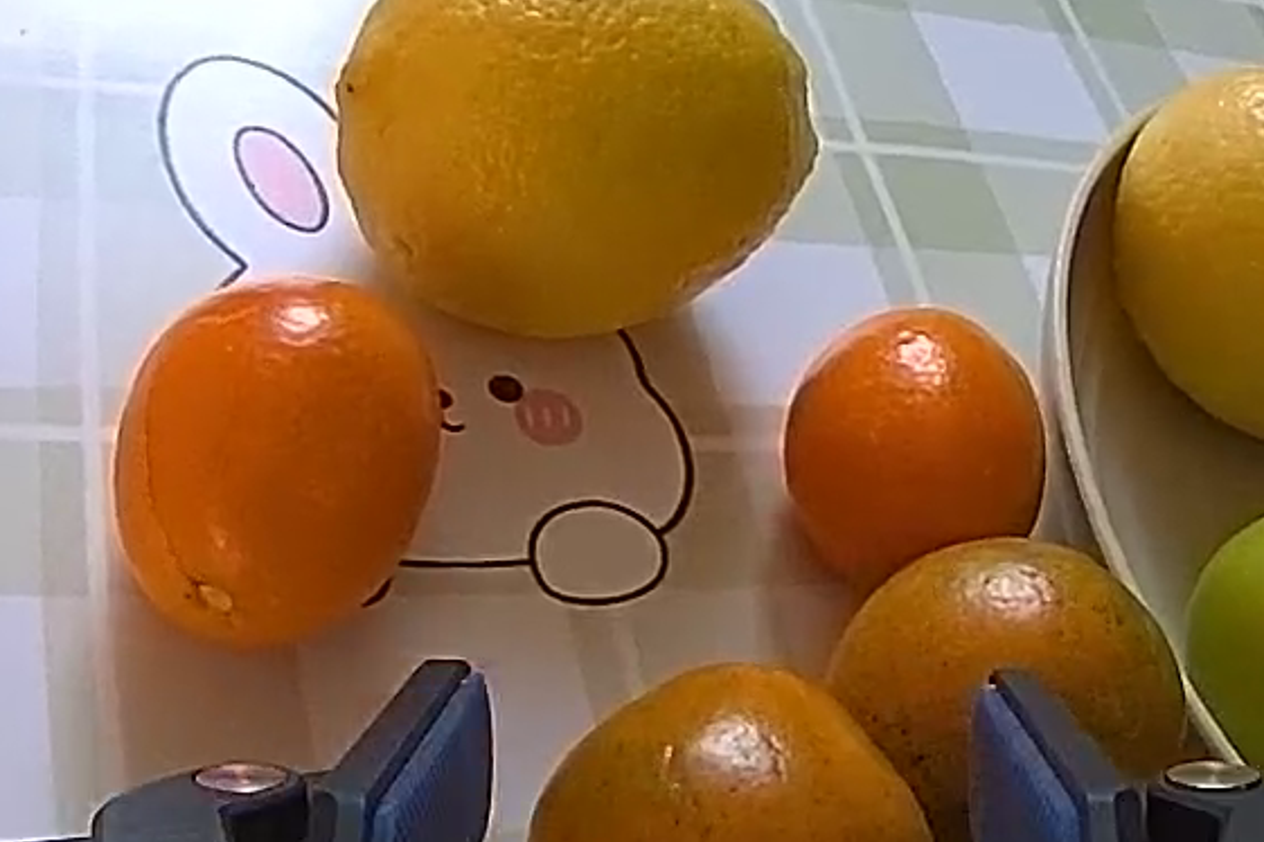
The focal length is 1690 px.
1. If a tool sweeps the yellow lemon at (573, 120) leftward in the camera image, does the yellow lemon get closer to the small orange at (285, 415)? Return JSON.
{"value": "yes"}
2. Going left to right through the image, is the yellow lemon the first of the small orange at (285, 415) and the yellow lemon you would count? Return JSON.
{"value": "no"}
